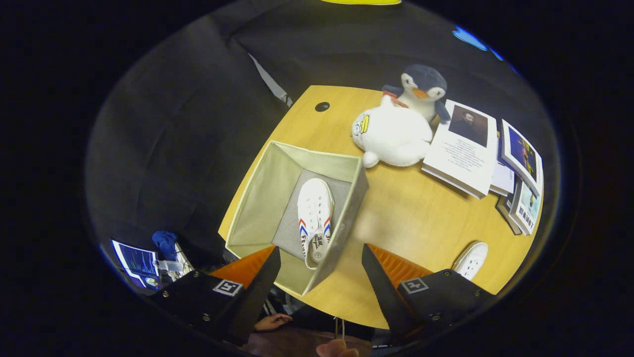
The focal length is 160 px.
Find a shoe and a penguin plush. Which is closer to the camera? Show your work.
Shoe: at (315, 202), depth ≈ 35.0 cm
Penguin plush: at (423, 89), depth ≈ 22.9 cm
Depths: 22.9 < 35.0
Closer to the camera: penguin plush
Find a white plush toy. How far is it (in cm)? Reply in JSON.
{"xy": [390, 128], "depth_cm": 30.0}
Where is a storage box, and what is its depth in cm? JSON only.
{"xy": [265, 226], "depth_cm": 38.1}
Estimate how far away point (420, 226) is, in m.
0.321
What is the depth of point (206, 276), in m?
0.066
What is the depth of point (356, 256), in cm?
35.2
